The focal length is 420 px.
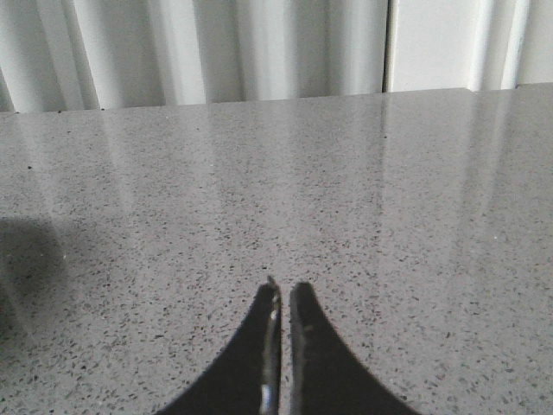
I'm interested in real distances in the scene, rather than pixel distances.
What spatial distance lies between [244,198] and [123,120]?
12.25 inches

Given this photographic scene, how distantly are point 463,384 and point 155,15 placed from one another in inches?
23.20

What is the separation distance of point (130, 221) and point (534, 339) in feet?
0.887

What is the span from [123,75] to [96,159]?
0.748 feet

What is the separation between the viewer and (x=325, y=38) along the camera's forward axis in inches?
24.26

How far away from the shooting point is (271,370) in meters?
0.075

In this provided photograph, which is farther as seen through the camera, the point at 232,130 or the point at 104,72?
the point at 104,72

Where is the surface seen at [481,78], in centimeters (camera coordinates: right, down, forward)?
(29.5, -17.6, 62.5)

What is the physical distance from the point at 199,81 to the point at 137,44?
0.100m

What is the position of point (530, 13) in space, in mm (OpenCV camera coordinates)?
(351, -259, 596)

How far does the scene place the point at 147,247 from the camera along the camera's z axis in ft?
0.958

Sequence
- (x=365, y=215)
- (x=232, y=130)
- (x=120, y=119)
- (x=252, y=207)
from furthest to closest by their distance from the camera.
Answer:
1. (x=120, y=119)
2. (x=232, y=130)
3. (x=252, y=207)
4. (x=365, y=215)

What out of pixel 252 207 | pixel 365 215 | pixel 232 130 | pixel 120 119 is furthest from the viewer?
pixel 120 119

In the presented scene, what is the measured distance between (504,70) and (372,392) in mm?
674

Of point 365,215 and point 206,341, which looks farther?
point 365,215

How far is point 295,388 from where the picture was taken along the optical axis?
0.228 ft

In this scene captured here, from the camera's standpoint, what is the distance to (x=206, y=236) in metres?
0.301

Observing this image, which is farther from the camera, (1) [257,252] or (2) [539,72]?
(2) [539,72]

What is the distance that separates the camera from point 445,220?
1.004ft

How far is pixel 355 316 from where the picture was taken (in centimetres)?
22.2

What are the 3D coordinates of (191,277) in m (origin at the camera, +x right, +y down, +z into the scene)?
(-0.054, 0.048, 0.259)

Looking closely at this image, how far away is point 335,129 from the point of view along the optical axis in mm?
505

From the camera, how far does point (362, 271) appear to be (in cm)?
25.6
